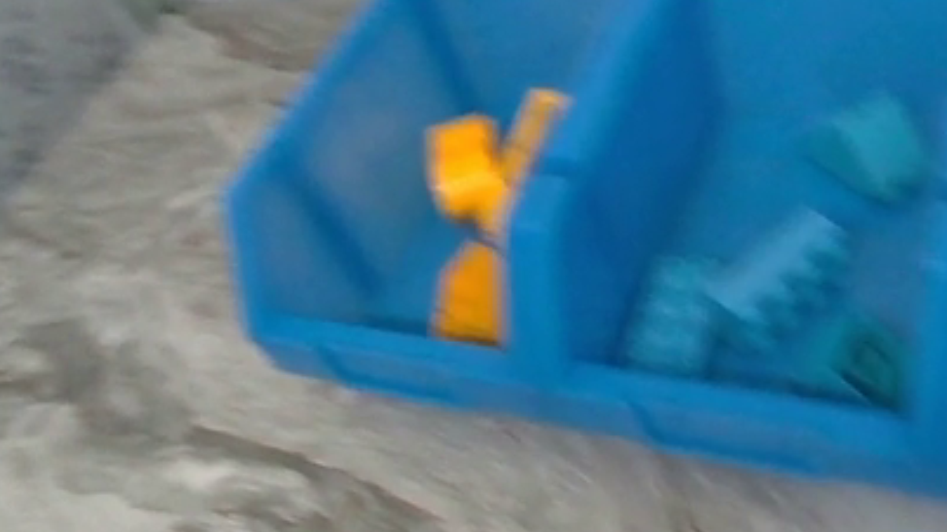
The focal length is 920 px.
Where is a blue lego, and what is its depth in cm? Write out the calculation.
Location: (868, 144)
Endpoints: (846, 108), (892, 201)
Span in the image = sqrt((892 - 846)**2 + (201 - 108)**2) = 104 px
Physical span ~ 5.0 cm
Depth = focal length * physical span / span in the image = 920 * 5.0 / 104 = 44.2 cm
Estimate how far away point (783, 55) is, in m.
0.47
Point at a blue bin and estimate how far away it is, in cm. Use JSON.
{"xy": [700, 43], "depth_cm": 46.0}
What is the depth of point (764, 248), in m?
0.40
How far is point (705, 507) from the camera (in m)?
0.37
